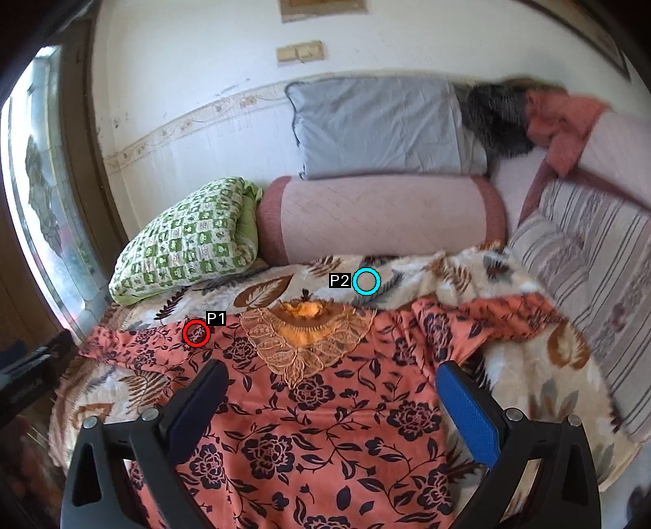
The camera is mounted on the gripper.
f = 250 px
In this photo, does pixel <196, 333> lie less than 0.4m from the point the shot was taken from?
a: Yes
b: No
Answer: b
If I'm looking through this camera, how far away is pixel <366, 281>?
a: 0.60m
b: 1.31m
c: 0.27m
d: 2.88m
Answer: a
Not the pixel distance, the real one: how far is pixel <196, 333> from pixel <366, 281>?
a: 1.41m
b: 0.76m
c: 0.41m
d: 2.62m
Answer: c
